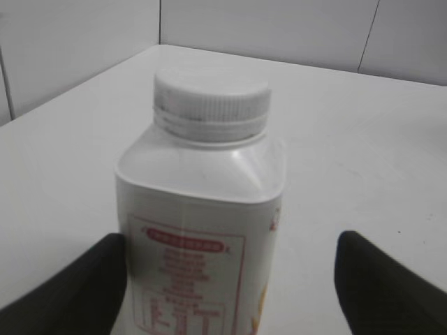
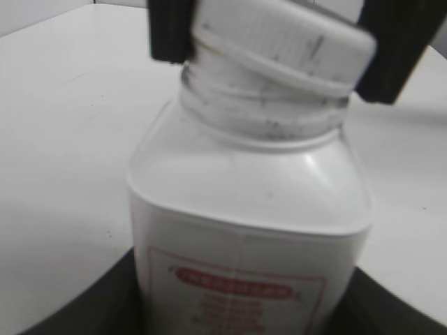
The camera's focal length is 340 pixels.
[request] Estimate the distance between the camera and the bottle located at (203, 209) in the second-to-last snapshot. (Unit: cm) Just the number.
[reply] 10.2
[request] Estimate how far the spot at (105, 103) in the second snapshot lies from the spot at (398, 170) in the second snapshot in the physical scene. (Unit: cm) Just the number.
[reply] 25.8
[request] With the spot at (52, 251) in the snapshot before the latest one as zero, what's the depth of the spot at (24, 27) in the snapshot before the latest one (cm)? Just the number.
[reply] 14.1
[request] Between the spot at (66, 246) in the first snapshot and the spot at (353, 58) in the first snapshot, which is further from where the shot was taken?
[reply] spot at (353, 58) in the first snapshot
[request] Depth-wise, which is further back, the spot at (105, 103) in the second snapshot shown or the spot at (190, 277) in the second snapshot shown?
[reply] spot at (105, 103) in the second snapshot shown
